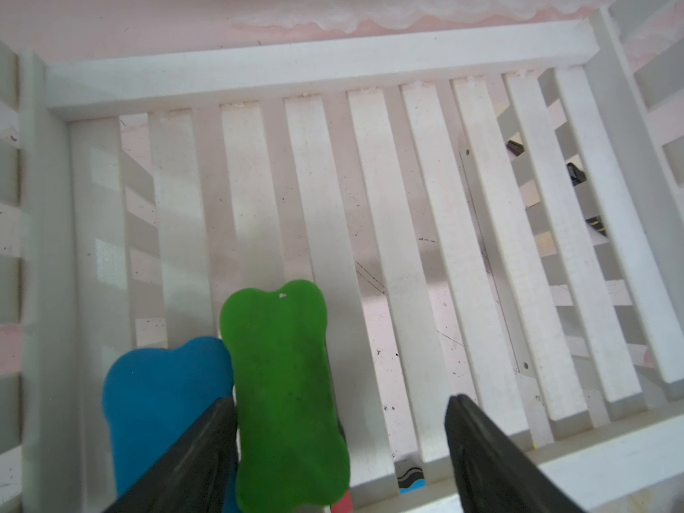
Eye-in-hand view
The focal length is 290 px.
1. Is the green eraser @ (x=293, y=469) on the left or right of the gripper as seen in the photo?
I'm going with left.
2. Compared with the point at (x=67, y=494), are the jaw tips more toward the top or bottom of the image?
The jaw tips are nearer the top of the image than the point at (x=67, y=494).
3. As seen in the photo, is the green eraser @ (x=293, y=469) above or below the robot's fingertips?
The green eraser @ (x=293, y=469) appears below the robot's fingertips in the photo.
